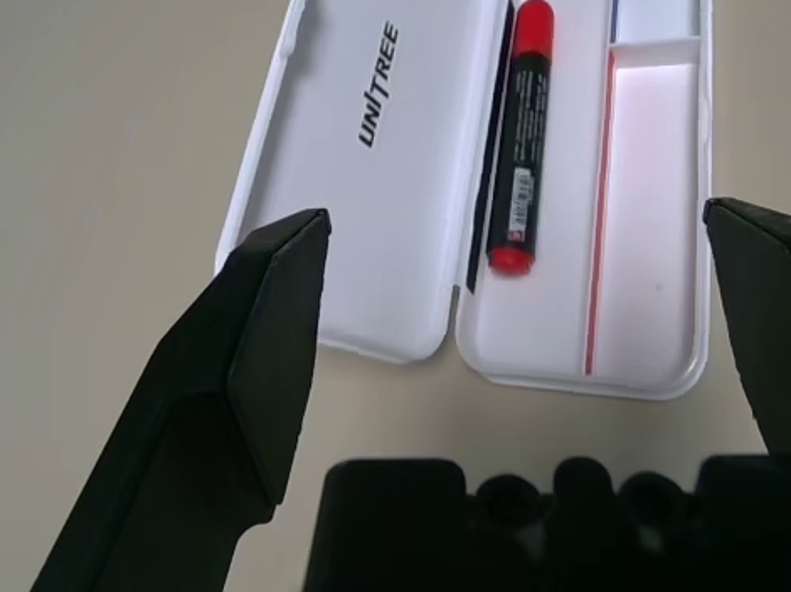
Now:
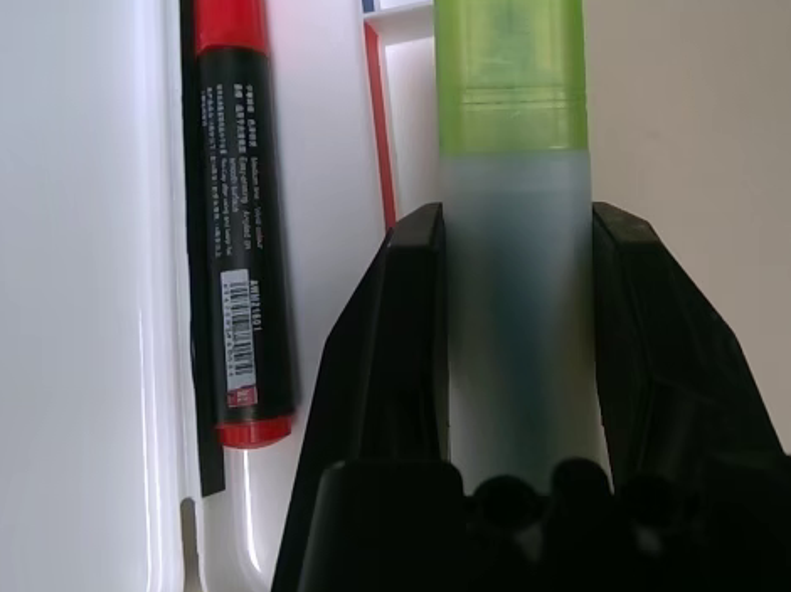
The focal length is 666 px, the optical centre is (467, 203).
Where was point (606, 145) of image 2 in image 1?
[749, 138]
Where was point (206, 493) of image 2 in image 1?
[467, 287]
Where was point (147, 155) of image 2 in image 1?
[472, 102]
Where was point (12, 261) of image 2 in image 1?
[406, 130]
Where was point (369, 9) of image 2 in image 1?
[612, 42]
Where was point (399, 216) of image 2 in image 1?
[610, 161]
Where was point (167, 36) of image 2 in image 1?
[494, 43]
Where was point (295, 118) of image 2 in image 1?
[557, 99]
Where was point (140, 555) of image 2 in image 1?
[429, 305]
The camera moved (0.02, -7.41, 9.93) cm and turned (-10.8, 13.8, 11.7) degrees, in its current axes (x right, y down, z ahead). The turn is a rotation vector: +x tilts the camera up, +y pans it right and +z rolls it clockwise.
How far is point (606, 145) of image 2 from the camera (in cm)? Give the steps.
Match in image 1: (749, 138)
Lens distortion: small
Without the rotation = (749, 138) rotated by (10.8, -13.8, -11.7) degrees = (552, -23)
Disparity in y = -23 − 145 = -168 px
Pixels from centre = -23 − 203 = -226 px
Depth = (focal length × move down − pixels from centre × move ahead) ÷ disparity = (666 × (-7.41) − (-226) × 9.93) ÷ (-168) = (-4935.06 − (-2244.18)) ÷ (-168) = -2690.88 ÷ (-168) = 16.0 cm
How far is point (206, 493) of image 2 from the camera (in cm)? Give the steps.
Match in image 1: (467, 287)
Lens distortion: small
Without the rotation = (467, 287) rotated by (10.8, -13.8, -11.7) degrees = (309, 177)
Disparity in y = 177 − 493 = -316 px
Pixels from centre = 177 − 203 = -26 px
Depth = (focal length × move down − pixels from centre × move ahead) ÷ disparity = (666 × (-7.41) − (-26) × 9.93) ÷ (-316) = (-4935.06 − (-258.18)) ÷ (-316) = -4676.88 ÷ (-316) = 14.8 cm
